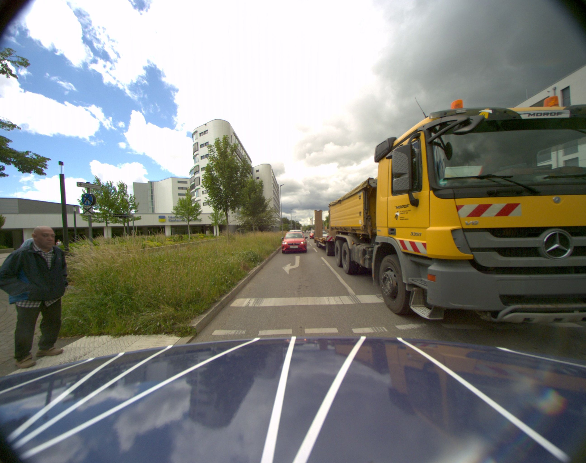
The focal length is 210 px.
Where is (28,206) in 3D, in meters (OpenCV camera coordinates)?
(-51.96, -5.36, 40.21)

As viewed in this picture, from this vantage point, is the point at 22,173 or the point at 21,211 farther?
the point at 21,211

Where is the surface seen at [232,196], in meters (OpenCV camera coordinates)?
(-3.73, -2.29, 12.49)

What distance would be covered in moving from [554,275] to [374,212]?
2.41 metres

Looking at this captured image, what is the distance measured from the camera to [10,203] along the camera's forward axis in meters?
38.5

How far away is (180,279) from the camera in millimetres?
4517

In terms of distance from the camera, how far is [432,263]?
254 centimetres

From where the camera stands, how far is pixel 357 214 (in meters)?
5.24

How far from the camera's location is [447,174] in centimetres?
421

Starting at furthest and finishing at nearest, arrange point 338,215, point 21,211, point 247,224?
point 21,211
point 247,224
point 338,215

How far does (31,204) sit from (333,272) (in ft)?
208

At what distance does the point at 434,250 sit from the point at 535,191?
1396mm

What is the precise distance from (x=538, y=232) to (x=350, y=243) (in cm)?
449

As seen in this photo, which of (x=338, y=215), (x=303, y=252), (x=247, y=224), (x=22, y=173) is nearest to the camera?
(x=338, y=215)

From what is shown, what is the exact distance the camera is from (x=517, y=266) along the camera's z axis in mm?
2441

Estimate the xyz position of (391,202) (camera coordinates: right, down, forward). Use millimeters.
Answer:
(1407, -446, 2971)

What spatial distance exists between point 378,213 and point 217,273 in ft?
13.9

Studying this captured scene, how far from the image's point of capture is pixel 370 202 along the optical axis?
16.5 ft

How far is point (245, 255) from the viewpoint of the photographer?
8.56m

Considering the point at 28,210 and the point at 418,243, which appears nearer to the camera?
the point at 418,243

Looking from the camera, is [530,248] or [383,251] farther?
[383,251]

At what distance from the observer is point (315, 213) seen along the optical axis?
20621 millimetres

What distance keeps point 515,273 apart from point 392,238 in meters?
1.42
